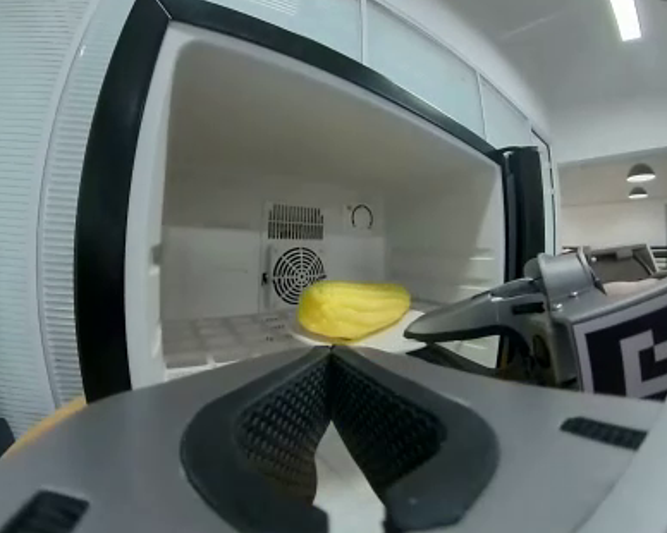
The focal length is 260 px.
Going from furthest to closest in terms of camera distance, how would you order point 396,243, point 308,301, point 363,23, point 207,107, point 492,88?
point 492,88 > point 363,23 > point 396,243 > point 308,301 > point 207,107

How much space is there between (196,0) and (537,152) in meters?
0.37

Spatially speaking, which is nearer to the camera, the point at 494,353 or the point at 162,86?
the point at 162,86

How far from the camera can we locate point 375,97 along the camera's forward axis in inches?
5.93

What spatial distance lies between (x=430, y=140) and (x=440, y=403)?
0.21m

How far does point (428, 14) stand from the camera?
45.45 inches

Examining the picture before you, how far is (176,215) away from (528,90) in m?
3.56

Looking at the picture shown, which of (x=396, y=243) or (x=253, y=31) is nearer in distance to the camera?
(x=253, y=31)

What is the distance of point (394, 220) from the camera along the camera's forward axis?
421 mm

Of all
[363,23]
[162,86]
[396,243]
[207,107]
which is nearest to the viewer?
[162,86]

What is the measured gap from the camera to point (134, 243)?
0.289ft

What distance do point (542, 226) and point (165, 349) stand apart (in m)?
0.42

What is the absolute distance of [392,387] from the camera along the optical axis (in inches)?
3.17

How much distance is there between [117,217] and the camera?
0.268 feet

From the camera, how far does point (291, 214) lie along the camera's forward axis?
0.34m

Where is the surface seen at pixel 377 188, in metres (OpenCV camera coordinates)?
(0.068, -0.120, 0.383)

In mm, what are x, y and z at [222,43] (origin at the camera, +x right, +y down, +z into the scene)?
(-55, -107, 92)

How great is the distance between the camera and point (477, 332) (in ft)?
0.57

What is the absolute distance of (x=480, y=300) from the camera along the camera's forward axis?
0.572 feet

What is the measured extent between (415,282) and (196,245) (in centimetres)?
31.2

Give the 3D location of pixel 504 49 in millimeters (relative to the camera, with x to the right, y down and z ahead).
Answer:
(1769, -2111, 1764)

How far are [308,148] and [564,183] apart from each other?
13.348ft

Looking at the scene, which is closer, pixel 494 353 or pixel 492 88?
pixel 494 353
